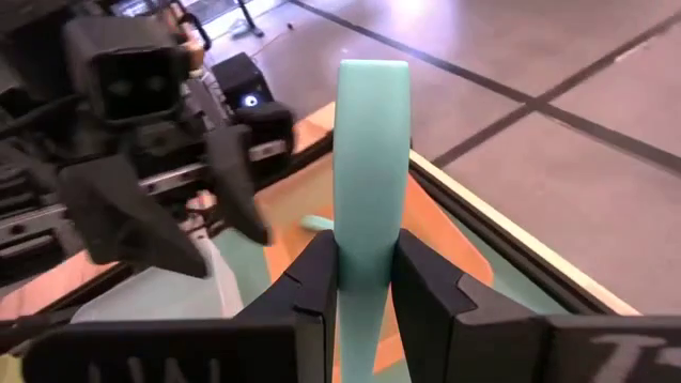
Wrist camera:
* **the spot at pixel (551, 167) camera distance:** 56.7 inches
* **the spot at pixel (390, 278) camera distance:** 3.9 inches
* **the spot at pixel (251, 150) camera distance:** 9.1 inches
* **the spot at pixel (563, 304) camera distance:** 12.5 inches
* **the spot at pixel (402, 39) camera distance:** 107.1 inches
